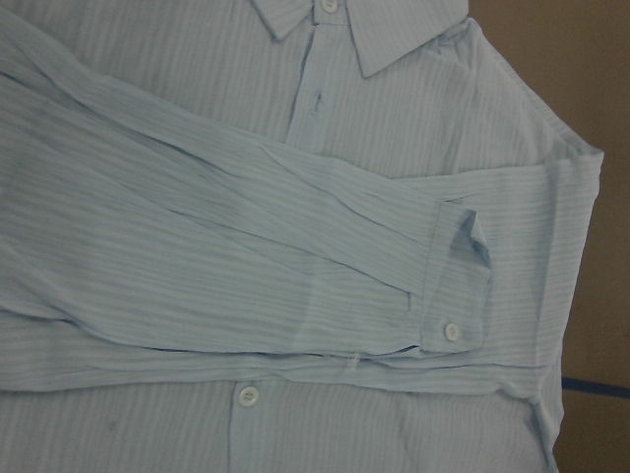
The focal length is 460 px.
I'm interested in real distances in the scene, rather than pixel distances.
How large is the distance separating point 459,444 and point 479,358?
0.064 metres

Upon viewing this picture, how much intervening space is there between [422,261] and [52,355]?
23.2 centimetres

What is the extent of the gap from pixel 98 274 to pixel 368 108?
19.8 centimetres

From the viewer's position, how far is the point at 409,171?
0.325m

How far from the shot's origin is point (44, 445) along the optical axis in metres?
0.229

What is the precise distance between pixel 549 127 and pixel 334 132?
0.202m

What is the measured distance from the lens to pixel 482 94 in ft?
1.159

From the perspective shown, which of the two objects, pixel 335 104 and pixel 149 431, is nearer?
pixel 149 431

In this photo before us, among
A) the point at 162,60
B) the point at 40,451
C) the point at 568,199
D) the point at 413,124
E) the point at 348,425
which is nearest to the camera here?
the point at 40,451

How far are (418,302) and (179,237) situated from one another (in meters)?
0.167

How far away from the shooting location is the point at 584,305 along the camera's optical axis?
1.296 feet

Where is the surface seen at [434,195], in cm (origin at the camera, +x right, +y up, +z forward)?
(8.6, 3.1, 33.1)

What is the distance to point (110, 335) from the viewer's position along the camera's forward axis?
0.786 feet

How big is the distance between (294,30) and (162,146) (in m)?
0.114

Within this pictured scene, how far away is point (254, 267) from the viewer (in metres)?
0.274

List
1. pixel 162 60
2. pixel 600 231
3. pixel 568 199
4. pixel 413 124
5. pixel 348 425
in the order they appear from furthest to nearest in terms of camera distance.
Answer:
pixel 600 231 → pixel 568 199 → pixel 413 124 → pixel 348 425 → pixel 162 60

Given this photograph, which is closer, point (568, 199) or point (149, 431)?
point (149, 431)

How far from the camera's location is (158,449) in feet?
0.822

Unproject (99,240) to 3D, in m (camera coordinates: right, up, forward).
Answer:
(-0.113, -0.001, 0.241)

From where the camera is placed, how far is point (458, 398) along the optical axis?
33.5 cm

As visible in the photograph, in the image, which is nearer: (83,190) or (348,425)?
(83,190)

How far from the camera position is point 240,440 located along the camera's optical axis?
0.880ft

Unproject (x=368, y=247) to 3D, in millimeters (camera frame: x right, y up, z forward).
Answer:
(36, -6, 307)
